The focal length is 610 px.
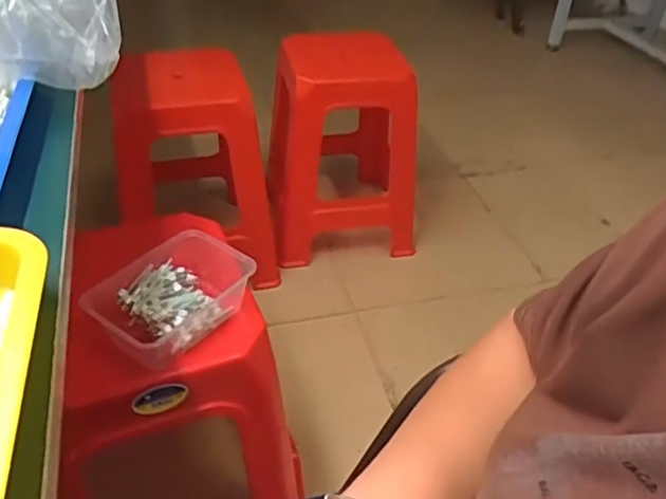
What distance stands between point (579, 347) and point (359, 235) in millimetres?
1194

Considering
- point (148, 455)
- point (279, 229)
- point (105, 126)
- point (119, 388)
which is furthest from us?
point (279, 229)

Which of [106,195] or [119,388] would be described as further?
[106,195]

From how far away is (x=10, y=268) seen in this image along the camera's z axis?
1.175 feet

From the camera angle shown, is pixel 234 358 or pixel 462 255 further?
pixel 462 255

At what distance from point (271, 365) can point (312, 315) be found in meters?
0.58

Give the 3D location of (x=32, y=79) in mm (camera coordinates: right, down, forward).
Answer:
(-263, -148, 533)

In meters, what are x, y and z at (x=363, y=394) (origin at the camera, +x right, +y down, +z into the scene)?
(0.059, 0.286, 1.199)

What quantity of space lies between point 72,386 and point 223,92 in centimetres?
74.8

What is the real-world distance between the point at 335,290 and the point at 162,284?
0.71 m

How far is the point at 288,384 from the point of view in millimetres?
1179

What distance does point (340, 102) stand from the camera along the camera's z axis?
50.90 inches

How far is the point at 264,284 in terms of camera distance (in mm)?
1435

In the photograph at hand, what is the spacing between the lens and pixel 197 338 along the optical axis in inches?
26.27

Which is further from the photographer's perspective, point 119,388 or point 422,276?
point 422,276

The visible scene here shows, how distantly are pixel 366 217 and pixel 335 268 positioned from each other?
0.14 metres

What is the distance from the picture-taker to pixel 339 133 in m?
1.53

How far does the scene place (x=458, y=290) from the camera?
1.47m

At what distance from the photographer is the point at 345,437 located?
112.7cm

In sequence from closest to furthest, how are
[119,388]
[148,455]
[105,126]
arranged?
[119,388] → [148,455] → [105,126]

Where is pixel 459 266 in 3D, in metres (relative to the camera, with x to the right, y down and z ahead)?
(0.315, 0.043, 1.521)

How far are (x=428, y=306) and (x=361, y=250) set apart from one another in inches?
8.45

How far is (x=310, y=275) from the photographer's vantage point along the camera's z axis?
140.4cm
